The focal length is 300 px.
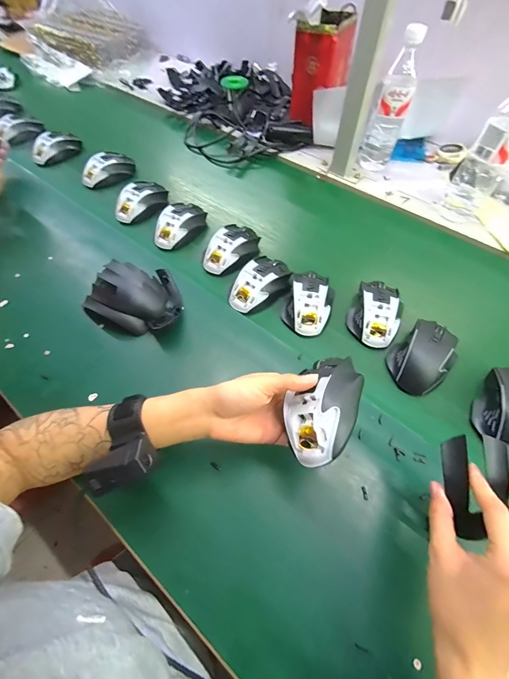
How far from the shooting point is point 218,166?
71.3 centimetres

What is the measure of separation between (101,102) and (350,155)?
756mm

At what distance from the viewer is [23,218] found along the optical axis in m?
0.58

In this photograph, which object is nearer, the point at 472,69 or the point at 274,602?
the point at 274,602

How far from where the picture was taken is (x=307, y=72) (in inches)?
25.53

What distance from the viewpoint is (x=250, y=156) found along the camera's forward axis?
2.212ft

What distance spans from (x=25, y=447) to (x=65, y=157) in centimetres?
67.9

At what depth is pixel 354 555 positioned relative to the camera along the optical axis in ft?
1.04

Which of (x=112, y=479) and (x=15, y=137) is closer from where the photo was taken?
(x=112, y=479)

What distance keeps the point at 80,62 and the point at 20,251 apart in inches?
29.28

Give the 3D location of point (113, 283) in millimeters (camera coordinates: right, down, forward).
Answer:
(-202, -79, 435)

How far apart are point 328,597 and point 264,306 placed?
1.170ft

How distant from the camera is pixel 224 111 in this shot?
2.405 ft

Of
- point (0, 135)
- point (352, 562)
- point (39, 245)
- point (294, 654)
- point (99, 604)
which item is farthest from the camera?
point (0, 135)

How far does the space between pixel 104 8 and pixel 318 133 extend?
93.9 cm

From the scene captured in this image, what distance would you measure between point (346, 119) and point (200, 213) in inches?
12.82

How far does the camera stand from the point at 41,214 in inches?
23.28

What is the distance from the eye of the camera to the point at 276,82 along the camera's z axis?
2.564ft

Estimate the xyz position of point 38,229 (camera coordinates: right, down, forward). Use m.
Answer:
(-0.406, -0.206, 0.572)

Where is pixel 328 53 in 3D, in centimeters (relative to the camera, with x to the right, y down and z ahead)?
(14.8, -57.2, 61.0)

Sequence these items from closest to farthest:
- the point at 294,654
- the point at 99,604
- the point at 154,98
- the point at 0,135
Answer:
the point at 99,604, the point at 294,654, the point at 0,135, the point at 154,98

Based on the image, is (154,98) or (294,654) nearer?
(294,654)

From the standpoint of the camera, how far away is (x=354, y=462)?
356 millimetres
